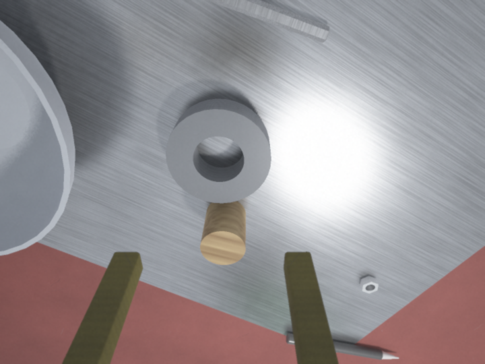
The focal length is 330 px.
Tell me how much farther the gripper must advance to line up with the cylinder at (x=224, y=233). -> The axial distance from the jaws to the cylinder at (x=224, y=233) is 8.1 cm.
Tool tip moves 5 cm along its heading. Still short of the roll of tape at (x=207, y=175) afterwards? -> yes
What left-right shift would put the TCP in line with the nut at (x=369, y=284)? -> Compared with the fingertips, the nut at (x=369, y=284) sits off to the side by 12.2 cm right.
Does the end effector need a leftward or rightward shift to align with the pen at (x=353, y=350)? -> The pen at (x=353, y=350) is positioned to the gripper's right.
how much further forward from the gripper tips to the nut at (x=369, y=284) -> The along-axis distance from the fingertips to the nut at (x=369, y=284) works out to 11.6 cm.
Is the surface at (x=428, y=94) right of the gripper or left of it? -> Relative to the end effector, the surface at (x=428, y=94) falls on the right.
